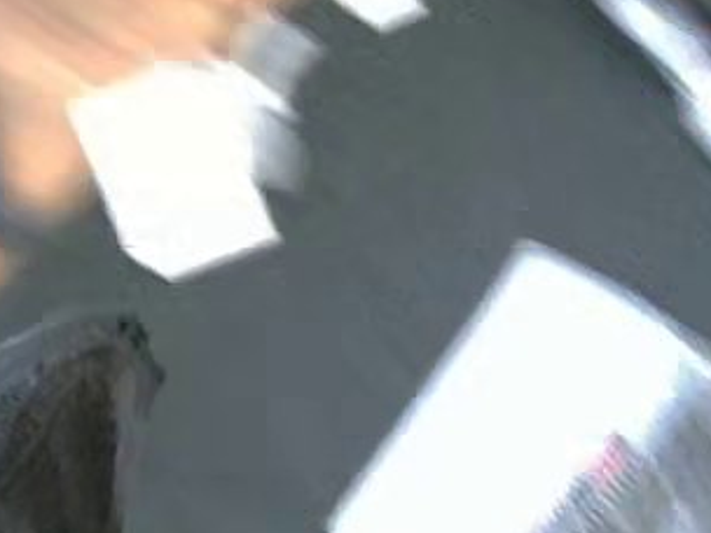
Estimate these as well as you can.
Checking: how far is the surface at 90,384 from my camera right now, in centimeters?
8.7 cm.
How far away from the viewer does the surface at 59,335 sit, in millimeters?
91 mm.
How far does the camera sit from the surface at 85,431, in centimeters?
8.5 cm.
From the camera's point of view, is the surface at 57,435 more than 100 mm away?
No.
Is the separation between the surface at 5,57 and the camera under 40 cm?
No.
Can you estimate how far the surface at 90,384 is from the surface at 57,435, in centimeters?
0.9 cm.
